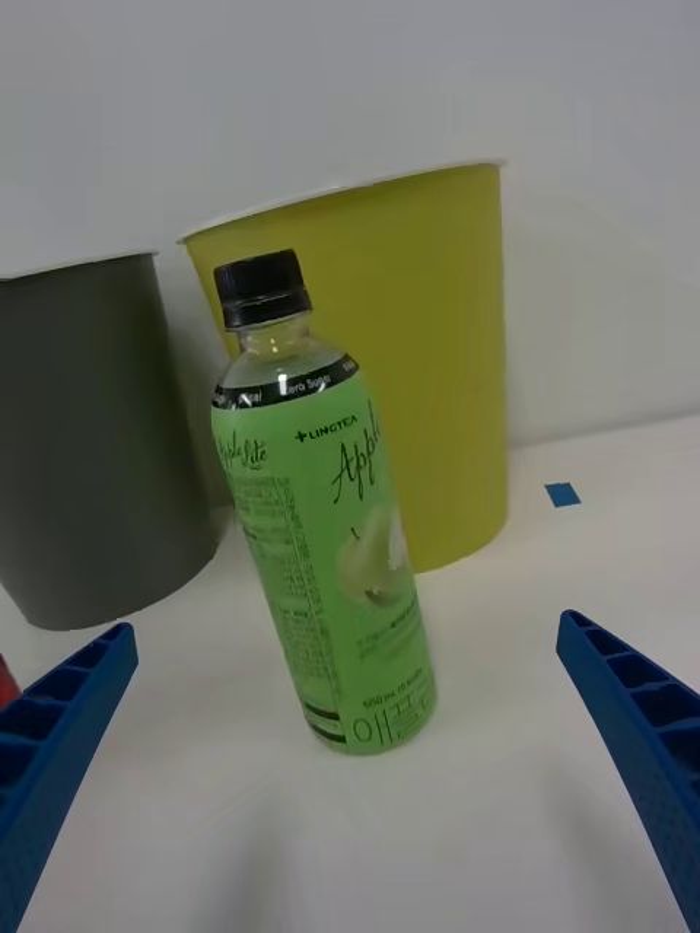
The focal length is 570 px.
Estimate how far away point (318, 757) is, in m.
0.25
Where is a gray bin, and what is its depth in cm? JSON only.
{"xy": [101, 487], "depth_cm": 36.6}
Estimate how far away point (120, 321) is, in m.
0.35
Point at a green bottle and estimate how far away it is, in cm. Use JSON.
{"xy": [299, 445], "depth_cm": 19.1}
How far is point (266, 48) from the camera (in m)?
0.41
